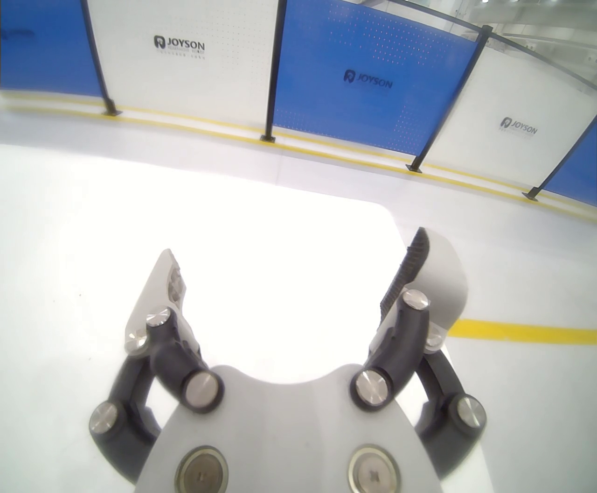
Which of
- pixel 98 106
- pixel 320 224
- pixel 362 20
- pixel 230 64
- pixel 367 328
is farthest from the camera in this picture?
pixel 98 106

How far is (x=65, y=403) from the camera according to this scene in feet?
0.491

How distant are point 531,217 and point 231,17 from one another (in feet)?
10.158

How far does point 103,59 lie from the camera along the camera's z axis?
1665 millimetres

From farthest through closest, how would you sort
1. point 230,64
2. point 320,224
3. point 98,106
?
point 98,106 > point 230,64 > point 320,224

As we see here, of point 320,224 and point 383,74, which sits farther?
point 383,74

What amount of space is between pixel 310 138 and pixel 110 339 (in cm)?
221.5

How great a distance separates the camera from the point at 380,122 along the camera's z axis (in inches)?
77.55

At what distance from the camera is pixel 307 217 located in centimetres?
35.9

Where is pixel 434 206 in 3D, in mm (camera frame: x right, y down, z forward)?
(1135, -249, 1851)

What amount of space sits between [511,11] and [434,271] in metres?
2.757

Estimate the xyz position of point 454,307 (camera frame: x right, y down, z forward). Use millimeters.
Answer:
(57, 26, 80)

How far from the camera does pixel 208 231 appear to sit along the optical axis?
0.301 m

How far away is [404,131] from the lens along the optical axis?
6.592 feet

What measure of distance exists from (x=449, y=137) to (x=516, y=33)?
909mm

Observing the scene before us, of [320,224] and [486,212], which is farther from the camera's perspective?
[486,212]

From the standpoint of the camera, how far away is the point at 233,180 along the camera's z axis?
1.303 ft

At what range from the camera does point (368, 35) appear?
1.539 metres

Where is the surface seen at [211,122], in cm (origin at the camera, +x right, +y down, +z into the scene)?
(-79.5, -104.0, 202.9)

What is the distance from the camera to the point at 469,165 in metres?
2.200

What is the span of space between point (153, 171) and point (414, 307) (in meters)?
0.438

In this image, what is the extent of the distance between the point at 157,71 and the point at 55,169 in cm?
201.7

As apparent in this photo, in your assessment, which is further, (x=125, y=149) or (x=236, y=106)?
(x=236, y=106)
